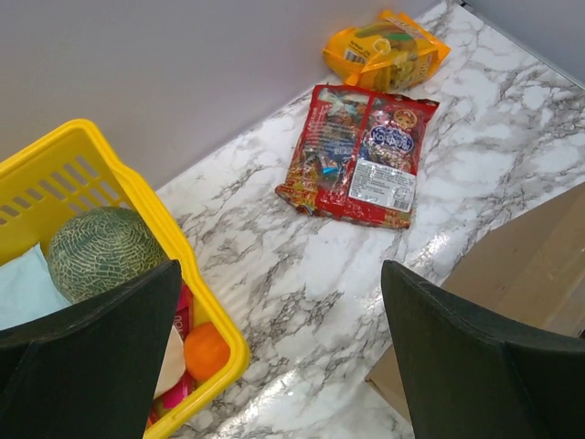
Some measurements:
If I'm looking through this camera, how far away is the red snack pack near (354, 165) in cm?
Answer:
55.2
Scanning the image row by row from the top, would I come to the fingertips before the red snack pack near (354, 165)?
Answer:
no
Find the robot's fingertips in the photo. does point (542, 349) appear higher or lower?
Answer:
lower
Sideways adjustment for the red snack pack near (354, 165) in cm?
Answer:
right by 9.8
